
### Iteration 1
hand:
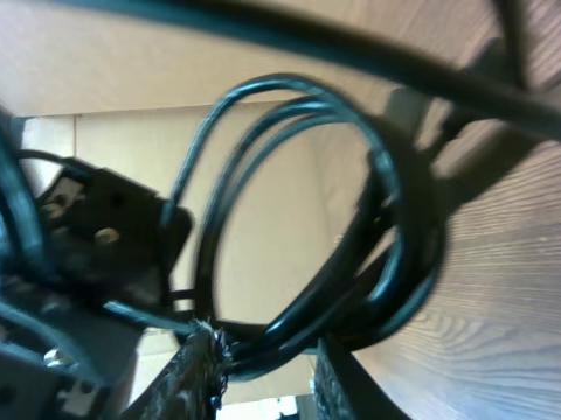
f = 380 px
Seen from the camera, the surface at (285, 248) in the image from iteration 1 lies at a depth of one hundred one centimetres.
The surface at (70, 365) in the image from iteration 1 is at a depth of twelve centimetres.

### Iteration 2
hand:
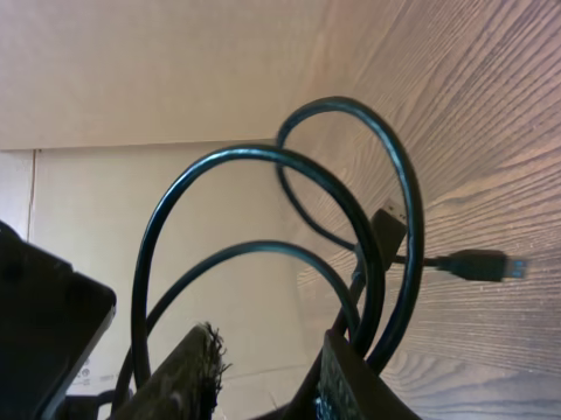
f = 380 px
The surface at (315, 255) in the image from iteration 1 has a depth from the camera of one hundred two centimetres.
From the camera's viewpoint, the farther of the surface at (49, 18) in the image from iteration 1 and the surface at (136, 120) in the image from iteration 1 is the surface at (136, 120) in the image from iteration 1.
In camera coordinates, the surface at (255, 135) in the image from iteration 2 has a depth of one hundred three centimetres.
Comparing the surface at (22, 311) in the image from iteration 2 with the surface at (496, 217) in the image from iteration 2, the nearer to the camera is the surface at (22, 311) in the image from iteration 2.
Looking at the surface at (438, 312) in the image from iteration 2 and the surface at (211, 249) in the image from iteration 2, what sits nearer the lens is the surface at (438, 312) in the image from iteration 2.
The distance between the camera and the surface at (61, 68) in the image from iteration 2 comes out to sixty-six centimetres.
